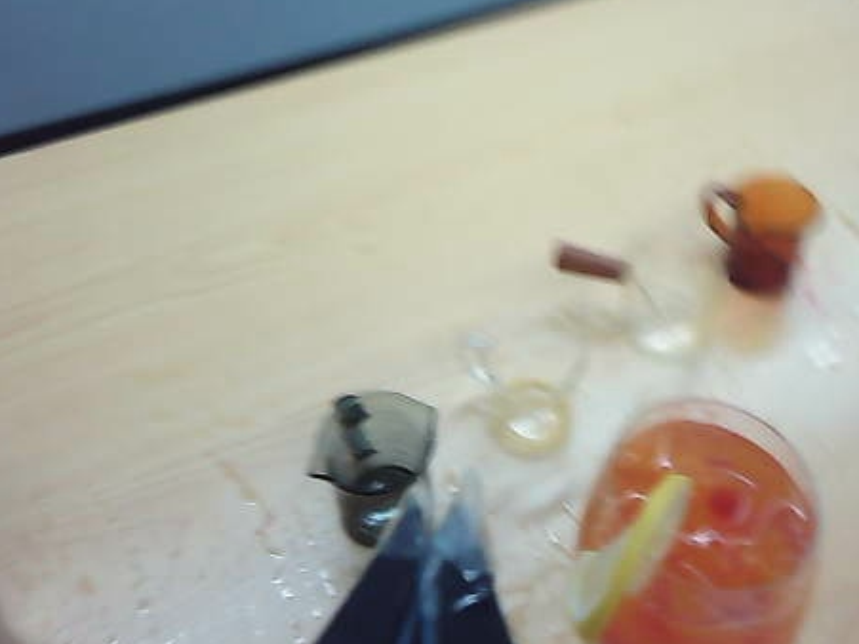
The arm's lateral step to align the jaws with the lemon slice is 36 millimeters to the right.
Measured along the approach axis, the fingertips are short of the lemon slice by 103 millimeters.
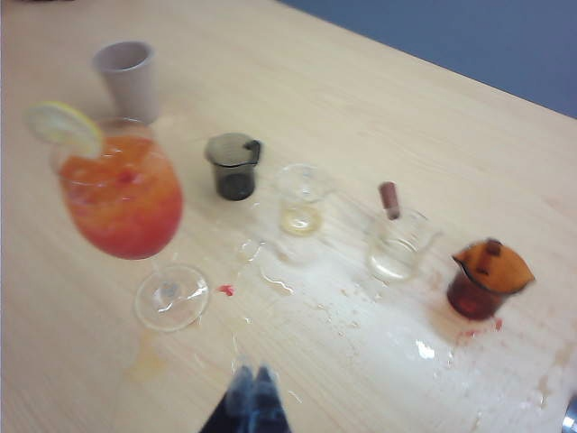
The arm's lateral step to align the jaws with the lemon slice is 149 millimeters to the left.
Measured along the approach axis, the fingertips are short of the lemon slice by 193 millimeters.
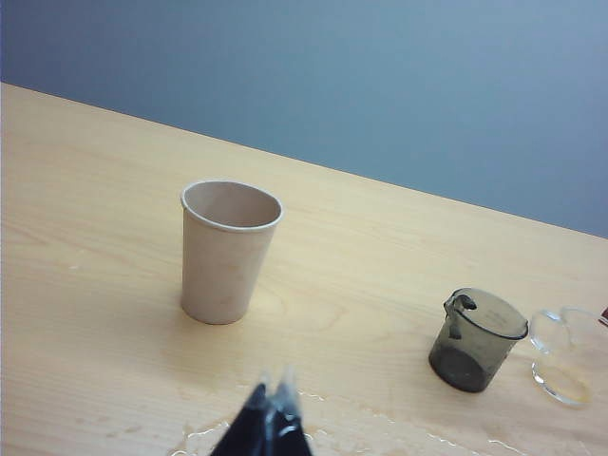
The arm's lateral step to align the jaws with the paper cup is 58 millimeters to the left.
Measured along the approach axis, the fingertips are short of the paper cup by 244 millimeters.
